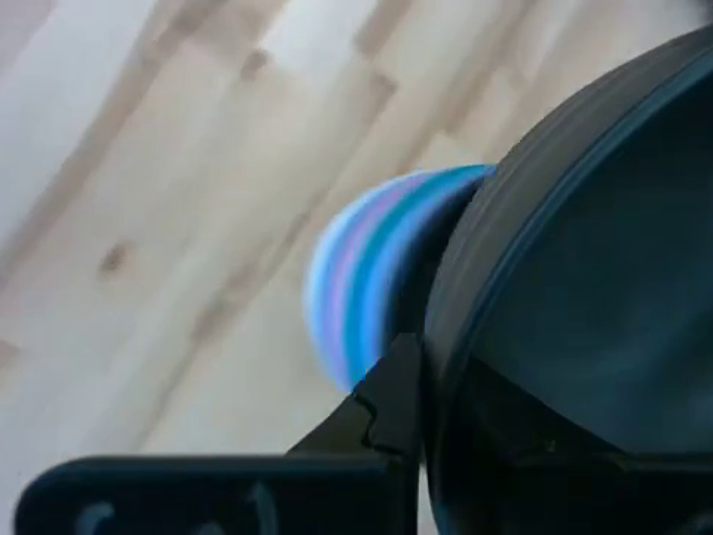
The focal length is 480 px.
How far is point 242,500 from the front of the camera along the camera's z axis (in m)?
0.036

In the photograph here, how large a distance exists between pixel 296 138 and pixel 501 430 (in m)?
0.289

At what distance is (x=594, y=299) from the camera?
126mm

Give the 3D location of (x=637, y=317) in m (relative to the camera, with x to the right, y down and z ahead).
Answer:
(0.080, 0.014, 0.131)

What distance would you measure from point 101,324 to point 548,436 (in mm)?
299

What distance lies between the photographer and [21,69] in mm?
265

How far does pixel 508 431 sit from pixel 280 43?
0.307 m

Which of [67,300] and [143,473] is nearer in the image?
[143,473]

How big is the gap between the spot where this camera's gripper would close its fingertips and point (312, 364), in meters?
0.257

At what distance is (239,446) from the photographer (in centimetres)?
34.5

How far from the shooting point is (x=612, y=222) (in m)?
0.118

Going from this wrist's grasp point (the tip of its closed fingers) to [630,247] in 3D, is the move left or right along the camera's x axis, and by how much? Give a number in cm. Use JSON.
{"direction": "right", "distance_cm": 5.6}

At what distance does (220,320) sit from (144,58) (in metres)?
0.165

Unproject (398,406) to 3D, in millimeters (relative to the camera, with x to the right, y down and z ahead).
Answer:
(6, 20, 71)

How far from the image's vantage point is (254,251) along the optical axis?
0.327 m

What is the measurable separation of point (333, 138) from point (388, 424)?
291 mm

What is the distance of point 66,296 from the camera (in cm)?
29.0

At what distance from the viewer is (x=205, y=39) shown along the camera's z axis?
296 mm

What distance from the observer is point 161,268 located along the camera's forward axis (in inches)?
12.08

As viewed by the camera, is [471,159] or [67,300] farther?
[471,159]

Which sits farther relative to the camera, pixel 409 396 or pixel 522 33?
pixel 522 33

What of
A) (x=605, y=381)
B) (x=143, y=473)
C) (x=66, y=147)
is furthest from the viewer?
(x=66, y=147)

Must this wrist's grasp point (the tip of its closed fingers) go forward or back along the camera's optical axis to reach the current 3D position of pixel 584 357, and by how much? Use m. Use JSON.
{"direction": "forward", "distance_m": 0.022}

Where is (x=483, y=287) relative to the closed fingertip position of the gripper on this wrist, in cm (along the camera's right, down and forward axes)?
(0.5, -1.7, -3.0)

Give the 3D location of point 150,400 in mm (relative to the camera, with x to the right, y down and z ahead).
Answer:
(-133, 86, 317)

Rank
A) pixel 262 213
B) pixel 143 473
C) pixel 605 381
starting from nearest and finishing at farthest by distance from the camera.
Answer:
pixel 143 473 < pixel 605 381 < pixel 262 213

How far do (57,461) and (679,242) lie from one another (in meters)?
0.347
